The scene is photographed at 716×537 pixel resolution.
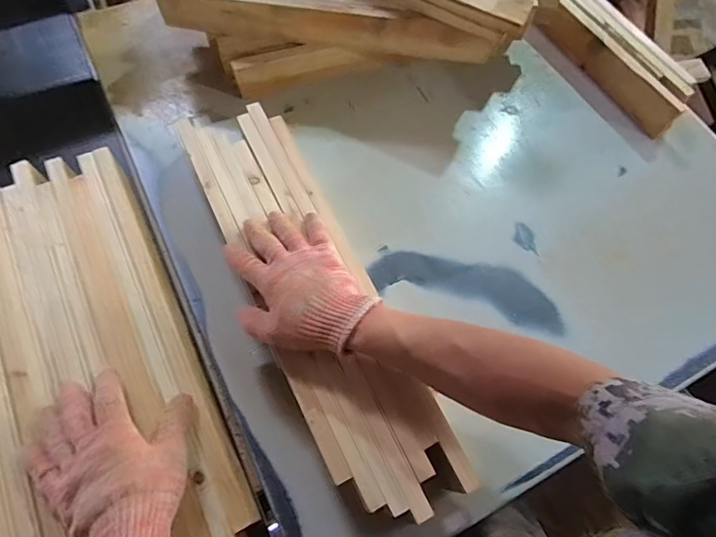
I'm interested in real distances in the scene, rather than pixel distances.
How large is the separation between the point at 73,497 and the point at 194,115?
0.507 meters

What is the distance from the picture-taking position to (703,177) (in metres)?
0.710

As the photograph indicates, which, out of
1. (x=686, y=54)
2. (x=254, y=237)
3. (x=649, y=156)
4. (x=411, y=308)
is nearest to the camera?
(x=254, y=237)

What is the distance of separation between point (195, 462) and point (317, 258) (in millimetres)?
237

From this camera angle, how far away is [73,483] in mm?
394

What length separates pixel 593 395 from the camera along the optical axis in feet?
1.185

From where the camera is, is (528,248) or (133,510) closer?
(133,510)

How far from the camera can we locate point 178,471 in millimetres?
407

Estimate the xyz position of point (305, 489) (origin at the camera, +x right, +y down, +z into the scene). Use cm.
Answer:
(-5.6, 23.7, 49.0)

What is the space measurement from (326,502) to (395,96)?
57.8 cm

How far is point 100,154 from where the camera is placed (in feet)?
1.930

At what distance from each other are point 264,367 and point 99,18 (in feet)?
2.102

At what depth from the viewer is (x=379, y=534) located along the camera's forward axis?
477 mm

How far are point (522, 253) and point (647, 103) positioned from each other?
323mm

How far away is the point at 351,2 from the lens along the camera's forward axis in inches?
24.61

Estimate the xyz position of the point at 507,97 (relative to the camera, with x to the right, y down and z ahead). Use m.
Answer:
(0.240, -0.273, 0.731)

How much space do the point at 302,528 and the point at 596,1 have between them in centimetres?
87.2

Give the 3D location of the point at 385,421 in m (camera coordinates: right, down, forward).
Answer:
(0.028, 0.156, 0.466)

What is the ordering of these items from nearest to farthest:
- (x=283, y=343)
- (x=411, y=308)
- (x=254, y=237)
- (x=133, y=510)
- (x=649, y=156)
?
(x=133, y=510) → (x=283, y=343) → (x=254, y=237) → (x=411, y=308) → (x=649, y=156)

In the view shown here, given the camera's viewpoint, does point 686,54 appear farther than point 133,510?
Yes

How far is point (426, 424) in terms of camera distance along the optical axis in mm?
467

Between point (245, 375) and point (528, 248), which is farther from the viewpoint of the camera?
point (528, 248)

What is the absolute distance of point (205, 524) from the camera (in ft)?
1.410
